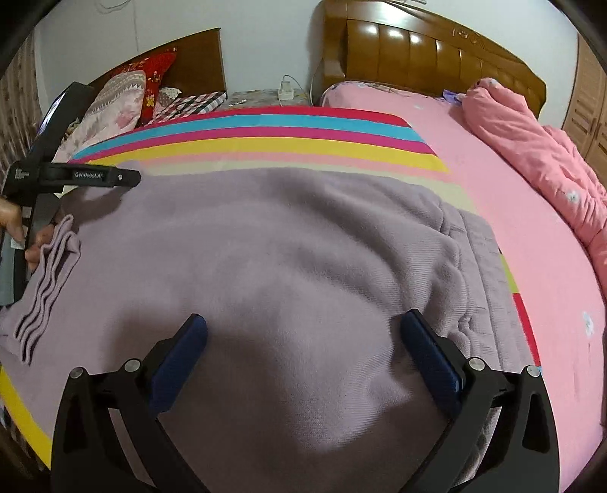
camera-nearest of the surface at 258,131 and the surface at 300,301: the surface at 300,301
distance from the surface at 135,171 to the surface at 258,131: 17.4 centimeters
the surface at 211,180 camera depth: 18.6 centimeters
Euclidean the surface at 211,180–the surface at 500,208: 48.1 centimeters
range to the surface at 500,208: 32.9 centimeters
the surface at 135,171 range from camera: 19.3 centimeters
